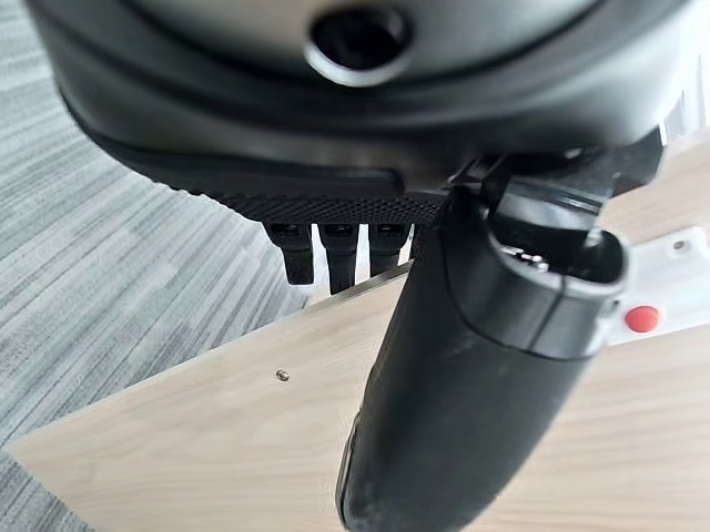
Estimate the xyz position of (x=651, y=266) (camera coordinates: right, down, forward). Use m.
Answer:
(0.074, -0.003, 0.087)

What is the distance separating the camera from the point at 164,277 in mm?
851

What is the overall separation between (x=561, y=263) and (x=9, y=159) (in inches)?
42.17

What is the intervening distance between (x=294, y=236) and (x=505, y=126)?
0.101 meters

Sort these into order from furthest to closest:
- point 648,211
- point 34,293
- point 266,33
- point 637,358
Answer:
point 34,293
point 637,358
point 648,211
point 266,33

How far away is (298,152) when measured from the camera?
0.185 feet

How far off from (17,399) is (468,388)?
84.2 centimetres

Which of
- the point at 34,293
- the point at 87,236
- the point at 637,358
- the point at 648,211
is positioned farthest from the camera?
the point at 87,236

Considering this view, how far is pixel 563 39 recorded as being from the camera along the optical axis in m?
0.040

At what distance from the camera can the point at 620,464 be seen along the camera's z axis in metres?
0.123

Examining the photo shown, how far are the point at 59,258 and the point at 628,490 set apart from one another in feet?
3.191

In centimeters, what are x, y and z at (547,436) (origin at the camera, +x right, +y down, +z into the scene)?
(6.7, 6.0, 12.7)

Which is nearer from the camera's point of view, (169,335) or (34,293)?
(34,293)

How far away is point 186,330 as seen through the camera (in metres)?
0.846

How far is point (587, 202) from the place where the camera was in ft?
0.170

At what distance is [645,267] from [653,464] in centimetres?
8.2

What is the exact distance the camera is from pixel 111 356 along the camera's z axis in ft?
2.367

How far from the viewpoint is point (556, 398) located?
0.061 meters

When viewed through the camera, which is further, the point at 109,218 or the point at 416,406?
the point at 109,218

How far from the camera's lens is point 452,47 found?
0.043 m

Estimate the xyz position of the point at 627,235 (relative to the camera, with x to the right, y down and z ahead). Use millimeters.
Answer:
(67, -11, 87)

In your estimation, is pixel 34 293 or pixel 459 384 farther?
pixel 34 293

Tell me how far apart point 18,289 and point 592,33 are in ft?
3.027
